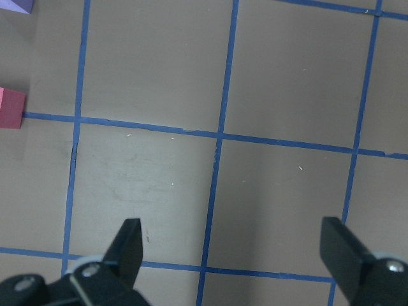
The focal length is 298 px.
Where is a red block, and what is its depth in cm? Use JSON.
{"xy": [12, 108], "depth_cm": 46.4}
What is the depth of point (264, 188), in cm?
52.0
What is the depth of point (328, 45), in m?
0.503
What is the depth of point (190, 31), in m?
0.492
